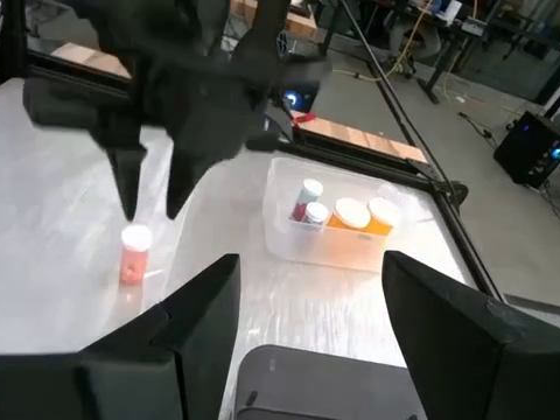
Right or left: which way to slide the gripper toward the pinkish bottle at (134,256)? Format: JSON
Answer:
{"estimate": "left"}
